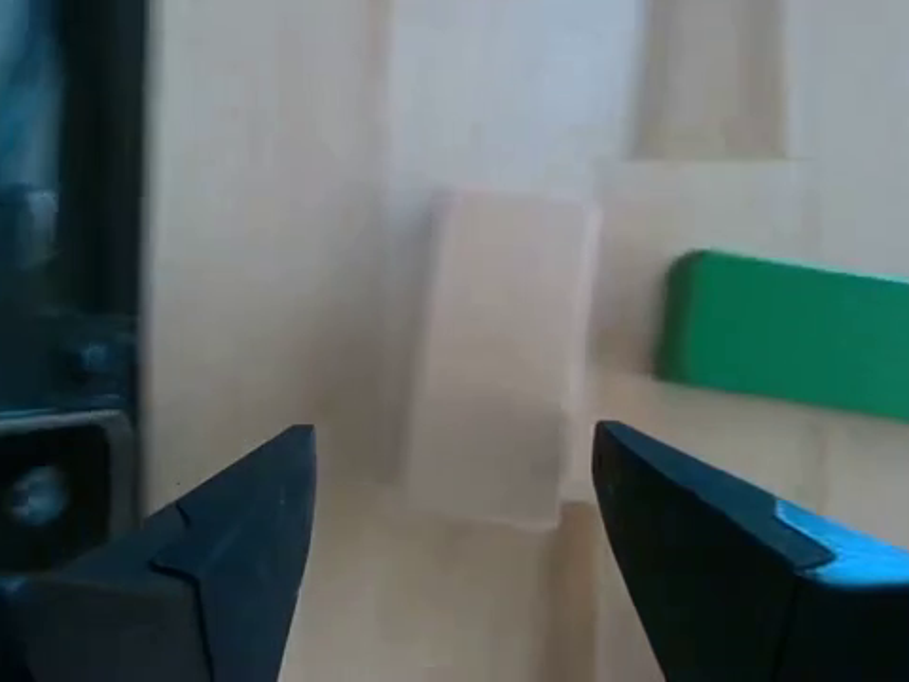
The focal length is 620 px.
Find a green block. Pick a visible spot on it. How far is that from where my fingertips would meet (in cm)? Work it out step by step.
Where the fingertips would meet: at (464, 446), depth ≈ 10.9 cm
Green block: at (784, 330), depth ≈ 10.9 cm
Forward = object depth - fingertip depth = 10.9 - 10.9 = 0.0 cm
Right of the fingertips ≈ 5.7 cm
Down from the fingertips ≈ -2.0 cm
Total distance = √(forward² + right² + down²) = √(0.0² + 5.7² + (-2.0)²) = 6.0 cm
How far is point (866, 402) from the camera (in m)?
0.11
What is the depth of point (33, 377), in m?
0.11
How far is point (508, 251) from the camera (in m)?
0.11
